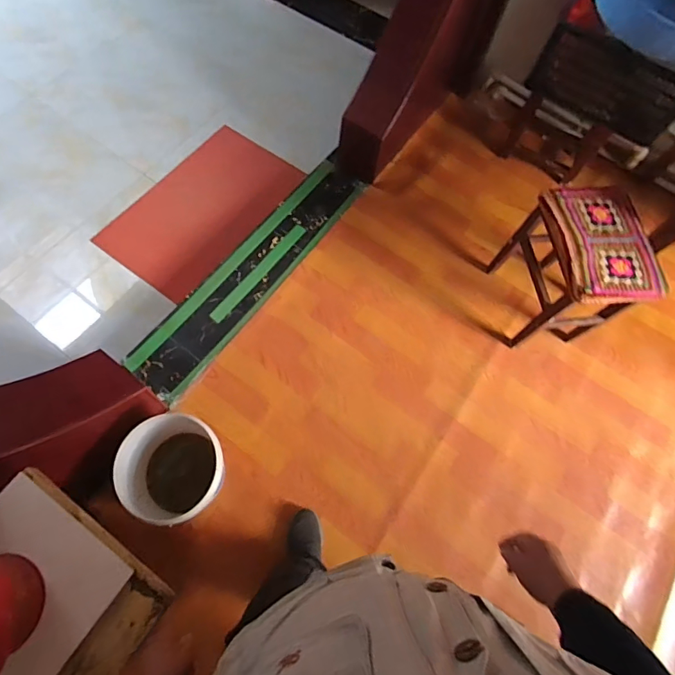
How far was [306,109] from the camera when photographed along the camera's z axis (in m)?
1.988

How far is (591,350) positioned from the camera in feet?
5.703

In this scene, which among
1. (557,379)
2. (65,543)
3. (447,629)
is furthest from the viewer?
(557,379)

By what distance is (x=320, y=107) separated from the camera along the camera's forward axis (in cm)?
195.5

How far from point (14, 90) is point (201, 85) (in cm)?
90.1

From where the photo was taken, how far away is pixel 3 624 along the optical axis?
0.680 m

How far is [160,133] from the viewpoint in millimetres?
1950

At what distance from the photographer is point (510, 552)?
2.511 feet

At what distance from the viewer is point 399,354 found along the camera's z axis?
166.4 cm

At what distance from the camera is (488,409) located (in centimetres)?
162.9

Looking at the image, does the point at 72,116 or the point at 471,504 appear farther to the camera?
the point at 72,116

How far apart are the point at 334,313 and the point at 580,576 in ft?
3.765

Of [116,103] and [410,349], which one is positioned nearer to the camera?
[410,349]

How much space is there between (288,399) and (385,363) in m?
0.376

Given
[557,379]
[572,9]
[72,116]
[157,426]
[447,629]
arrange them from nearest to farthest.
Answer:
[447,629], [157,426], [572,9], [557,379], [72,116]

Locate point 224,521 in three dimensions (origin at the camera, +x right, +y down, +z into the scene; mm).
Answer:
(-356, 572, 1439)

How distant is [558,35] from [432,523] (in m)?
1.610

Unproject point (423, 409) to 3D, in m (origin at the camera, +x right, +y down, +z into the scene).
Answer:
(0.287, 0.239, 1.572)

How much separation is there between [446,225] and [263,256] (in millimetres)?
752

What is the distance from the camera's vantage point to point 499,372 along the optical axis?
1664 millimetres

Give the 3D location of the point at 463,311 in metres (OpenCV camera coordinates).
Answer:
(0.485, -0.104, 1.784)

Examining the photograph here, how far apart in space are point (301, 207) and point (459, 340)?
0.814 metres

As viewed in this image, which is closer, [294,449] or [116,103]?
[294,449]
